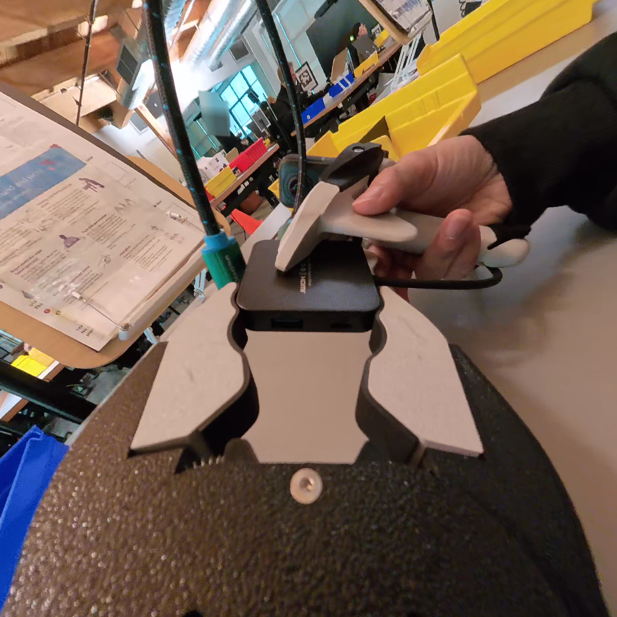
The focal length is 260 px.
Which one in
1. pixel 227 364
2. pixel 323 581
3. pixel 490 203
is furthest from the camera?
pixel 490 203

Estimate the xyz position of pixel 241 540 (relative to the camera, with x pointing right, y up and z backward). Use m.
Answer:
(-0.011, -0.038, -0.042)

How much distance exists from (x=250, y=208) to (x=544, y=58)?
4790 mm

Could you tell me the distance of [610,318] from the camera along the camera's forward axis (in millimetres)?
151

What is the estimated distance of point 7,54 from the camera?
11.522 ft

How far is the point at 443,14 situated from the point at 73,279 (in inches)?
236.12

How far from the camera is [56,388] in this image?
0.65m

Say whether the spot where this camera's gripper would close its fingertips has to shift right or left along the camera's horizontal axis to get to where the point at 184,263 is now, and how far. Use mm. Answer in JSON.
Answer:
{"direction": "left", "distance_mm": 211}

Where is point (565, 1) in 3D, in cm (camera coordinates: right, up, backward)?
(43.1, 51.5, -43.4)

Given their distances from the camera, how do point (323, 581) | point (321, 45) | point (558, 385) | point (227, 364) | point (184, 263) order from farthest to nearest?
1. point (321, 45)
2. point (184, 263)
3. point (558, 385)
4. point (227, 364)
5. point (323, 581)

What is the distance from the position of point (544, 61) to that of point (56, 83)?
6.33 metres

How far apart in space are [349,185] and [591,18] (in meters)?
0.71

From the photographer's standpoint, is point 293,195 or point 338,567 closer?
point 338,567

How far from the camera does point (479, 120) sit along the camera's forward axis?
1.388ft

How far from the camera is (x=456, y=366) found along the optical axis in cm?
7.9

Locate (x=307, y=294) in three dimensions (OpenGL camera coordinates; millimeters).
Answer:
(0, 6, -112)

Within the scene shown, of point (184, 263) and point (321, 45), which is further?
point (321, 45)

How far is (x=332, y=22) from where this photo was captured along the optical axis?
4.64 m

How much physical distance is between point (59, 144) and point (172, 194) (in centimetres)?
18.1

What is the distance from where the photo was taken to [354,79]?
3.26 metres

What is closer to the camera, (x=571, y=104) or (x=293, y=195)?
(x=571, y=104)

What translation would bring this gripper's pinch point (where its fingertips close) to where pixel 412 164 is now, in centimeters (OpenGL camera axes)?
(5.9, 7.1, -0.4)

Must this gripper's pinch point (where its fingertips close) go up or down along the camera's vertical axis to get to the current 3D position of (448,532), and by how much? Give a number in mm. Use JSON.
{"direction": "down", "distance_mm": 48}

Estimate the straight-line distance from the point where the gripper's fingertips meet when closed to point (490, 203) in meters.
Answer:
0.13

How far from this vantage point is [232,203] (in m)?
1.98

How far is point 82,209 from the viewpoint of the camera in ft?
1.34

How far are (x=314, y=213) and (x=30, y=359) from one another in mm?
1867
